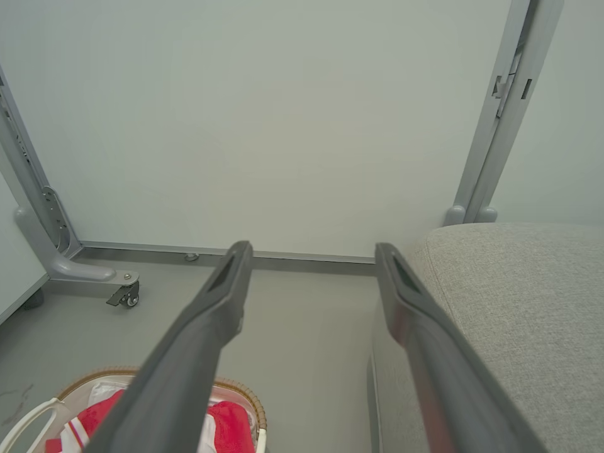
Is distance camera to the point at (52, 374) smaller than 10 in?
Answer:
No
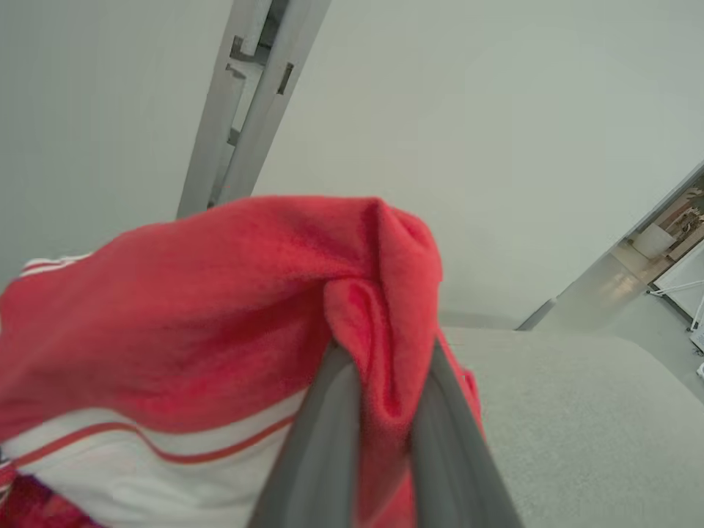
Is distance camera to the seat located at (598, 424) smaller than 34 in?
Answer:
Yes
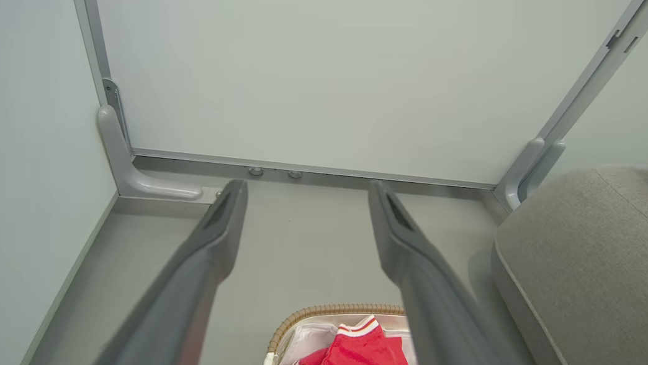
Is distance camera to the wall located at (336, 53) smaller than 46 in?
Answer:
Yes
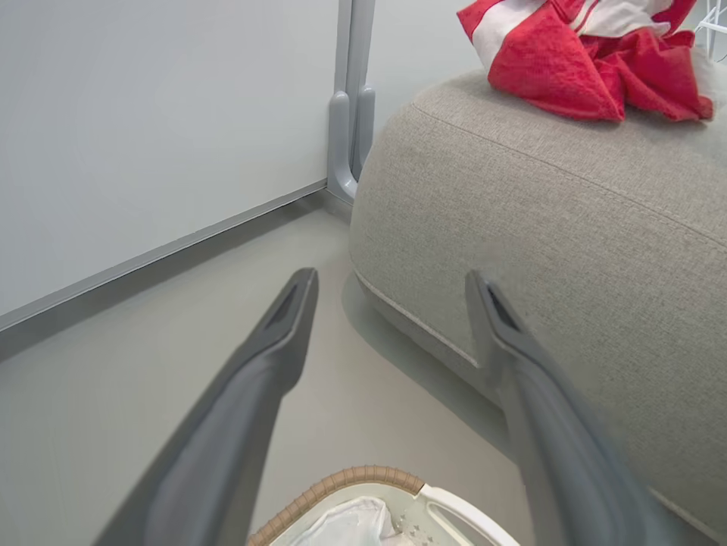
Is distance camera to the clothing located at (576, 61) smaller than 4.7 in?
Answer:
No
